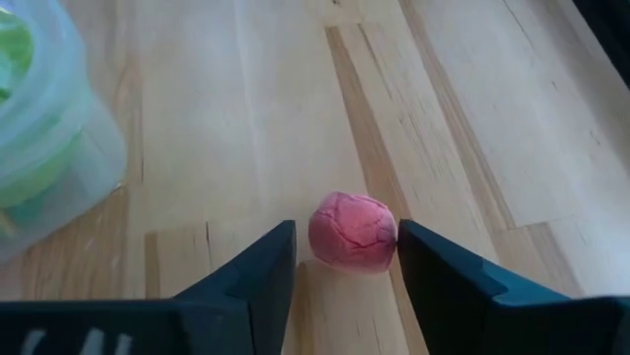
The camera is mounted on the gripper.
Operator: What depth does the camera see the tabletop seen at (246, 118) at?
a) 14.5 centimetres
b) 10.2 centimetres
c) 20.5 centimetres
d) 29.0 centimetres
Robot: a
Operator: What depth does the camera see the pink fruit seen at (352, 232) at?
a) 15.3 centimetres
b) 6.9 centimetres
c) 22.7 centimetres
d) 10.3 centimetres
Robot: d
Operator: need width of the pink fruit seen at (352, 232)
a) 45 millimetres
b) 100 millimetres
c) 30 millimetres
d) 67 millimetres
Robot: c
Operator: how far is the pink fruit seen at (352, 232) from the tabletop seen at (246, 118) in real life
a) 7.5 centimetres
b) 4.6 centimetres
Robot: a
